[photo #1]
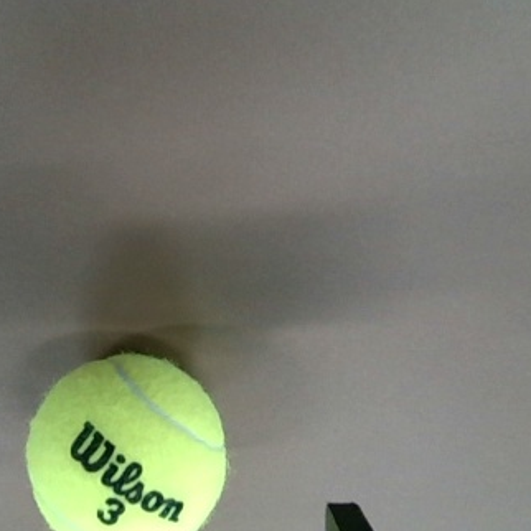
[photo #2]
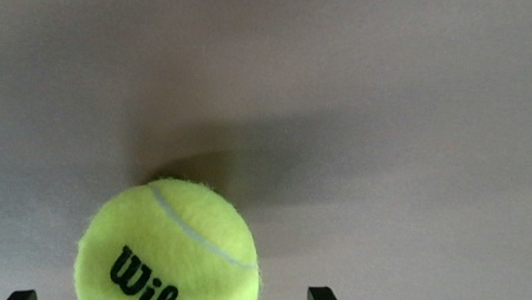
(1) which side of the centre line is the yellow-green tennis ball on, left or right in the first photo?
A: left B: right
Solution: A
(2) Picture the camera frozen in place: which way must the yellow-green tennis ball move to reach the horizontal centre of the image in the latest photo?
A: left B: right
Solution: B
